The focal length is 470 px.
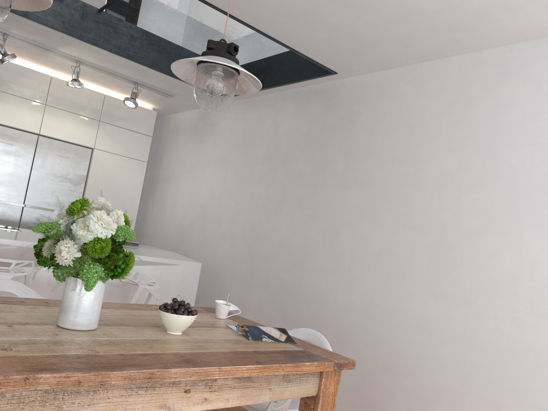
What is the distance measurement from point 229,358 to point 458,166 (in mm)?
1994

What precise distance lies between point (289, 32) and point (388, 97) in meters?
0.84

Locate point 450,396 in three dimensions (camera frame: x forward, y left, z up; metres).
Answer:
(2.66, -0.99, -1.07)

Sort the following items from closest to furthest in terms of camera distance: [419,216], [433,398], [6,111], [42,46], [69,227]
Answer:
[69,227]
[433,398]
[419,216]
[42,46]
[6,111]

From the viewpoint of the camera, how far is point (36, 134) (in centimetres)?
485

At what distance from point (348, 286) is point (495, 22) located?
6.15 ft

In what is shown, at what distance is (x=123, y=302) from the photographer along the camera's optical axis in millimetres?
3522

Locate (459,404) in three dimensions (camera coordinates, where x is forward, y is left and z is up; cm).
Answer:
(262, -103, -110)

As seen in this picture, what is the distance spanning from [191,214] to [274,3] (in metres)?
2.82

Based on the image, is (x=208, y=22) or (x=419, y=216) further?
(x=208, y=22)

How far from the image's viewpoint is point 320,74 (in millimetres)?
3774

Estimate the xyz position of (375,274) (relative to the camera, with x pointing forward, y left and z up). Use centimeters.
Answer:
(319, -69, -47)

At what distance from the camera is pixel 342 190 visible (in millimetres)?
3553

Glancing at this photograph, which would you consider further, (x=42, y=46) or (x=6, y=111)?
(x=6, y=111)

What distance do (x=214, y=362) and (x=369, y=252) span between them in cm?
200

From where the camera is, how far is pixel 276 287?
154 inches

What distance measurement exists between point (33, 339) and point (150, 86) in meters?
3.85

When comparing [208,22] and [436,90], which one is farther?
[208,22]

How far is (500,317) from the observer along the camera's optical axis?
2.54 metres

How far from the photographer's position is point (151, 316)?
2001 millimetres

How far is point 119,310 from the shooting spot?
79.7 inches

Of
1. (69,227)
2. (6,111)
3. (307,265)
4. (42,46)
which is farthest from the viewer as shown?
(6,111)

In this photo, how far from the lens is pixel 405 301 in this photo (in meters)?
2.99
